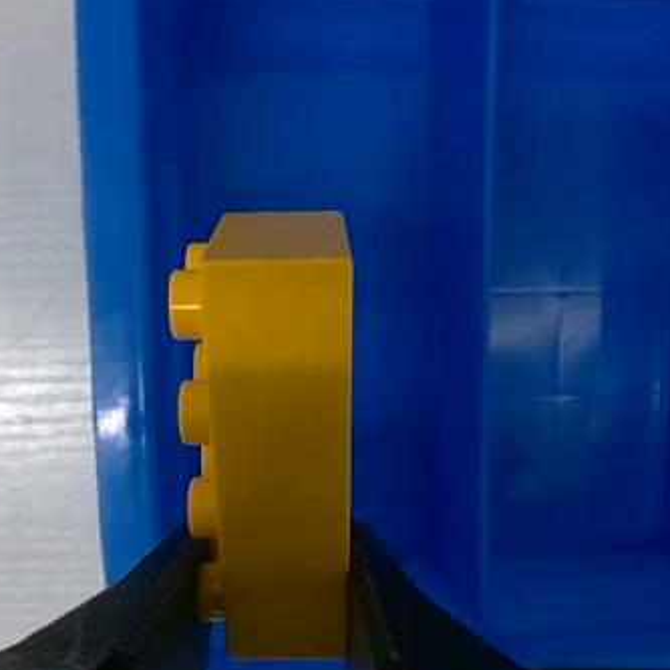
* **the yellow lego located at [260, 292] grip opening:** 2.3 centimetres.
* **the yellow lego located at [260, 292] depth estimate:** 9.8 centimetres.
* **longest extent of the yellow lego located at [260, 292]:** 6.8 centimetres.
